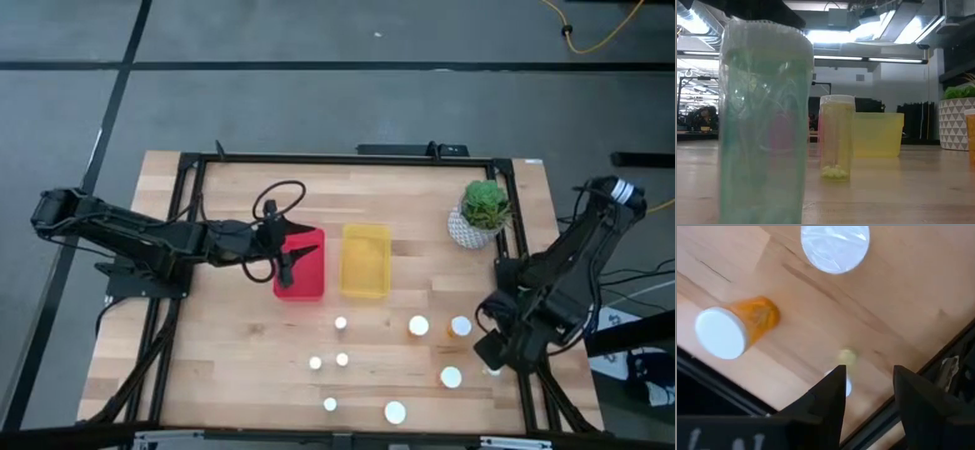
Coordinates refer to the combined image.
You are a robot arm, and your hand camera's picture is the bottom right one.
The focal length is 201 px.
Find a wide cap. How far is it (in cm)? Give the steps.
Pixel: (835, 248)
Opposite edges: (803, 250), (867, 250)
Apparent size = 867 - 803 = 64 px
True size ≈ 4.2 cm
Depth = focal length * true size / apparent size = 201 * 4.2 / 64 = 13.2 cm
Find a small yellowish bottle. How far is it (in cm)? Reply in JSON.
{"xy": [846, 356], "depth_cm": 22.6}
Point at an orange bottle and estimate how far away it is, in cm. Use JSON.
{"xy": [736, 328], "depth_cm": 15.4}
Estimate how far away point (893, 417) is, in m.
0.232
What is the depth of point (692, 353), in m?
0.253
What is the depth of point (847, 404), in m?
0.254
